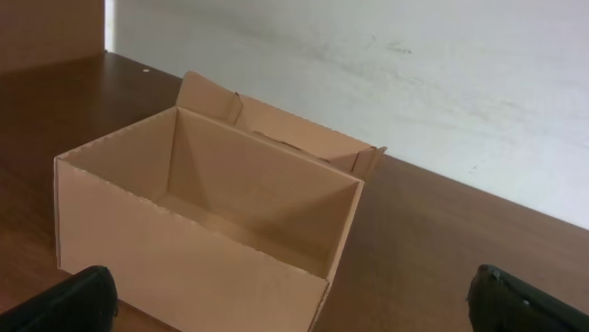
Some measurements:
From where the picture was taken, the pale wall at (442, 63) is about 54.2 cm away.
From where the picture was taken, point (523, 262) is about 44.4 cm away.
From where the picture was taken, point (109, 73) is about 62.5 cm away.
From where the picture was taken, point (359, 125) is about 62.8 cm away.
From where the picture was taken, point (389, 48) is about 55.8 cm away.
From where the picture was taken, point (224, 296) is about 23.4 cm away.
